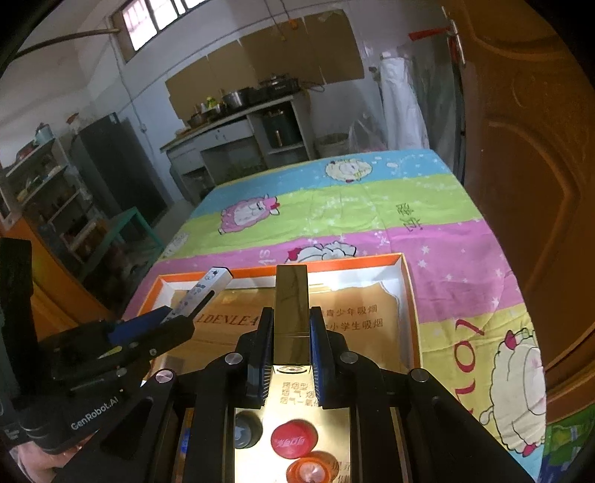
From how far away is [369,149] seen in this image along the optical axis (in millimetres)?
1069

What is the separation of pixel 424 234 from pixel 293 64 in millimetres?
1913

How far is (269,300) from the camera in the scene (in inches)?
9.19

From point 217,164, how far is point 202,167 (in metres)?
0.14

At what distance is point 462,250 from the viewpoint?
201 mm

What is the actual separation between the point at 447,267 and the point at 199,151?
1.84 meters

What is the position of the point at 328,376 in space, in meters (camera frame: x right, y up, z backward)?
(0.012, -0.043, -0.072)

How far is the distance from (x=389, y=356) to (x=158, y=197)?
300.7 centimetres

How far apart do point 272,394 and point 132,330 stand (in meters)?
0.12

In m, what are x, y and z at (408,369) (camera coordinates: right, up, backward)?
(0.085, -0.085, -0.138)

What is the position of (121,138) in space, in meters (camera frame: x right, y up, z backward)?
(-1.994, 1.341, -1.847)

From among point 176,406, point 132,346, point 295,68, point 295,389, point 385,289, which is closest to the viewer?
point 176,406

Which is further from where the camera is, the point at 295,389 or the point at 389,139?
the point at 389,139

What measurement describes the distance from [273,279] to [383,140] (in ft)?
4.44

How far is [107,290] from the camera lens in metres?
1.42

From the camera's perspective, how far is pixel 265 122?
1.44 meters

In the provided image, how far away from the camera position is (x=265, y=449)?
12.7 cm

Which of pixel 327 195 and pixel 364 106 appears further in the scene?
pixel 364 106

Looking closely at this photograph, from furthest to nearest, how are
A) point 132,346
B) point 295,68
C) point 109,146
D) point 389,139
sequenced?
point 109,146 > point 295,68 > point 389,139 > point 132,346

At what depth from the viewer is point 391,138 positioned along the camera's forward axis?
1.15 metres

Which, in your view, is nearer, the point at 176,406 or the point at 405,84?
the point at 176,406

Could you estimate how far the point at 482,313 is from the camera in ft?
0.49

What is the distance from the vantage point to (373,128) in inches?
48.01
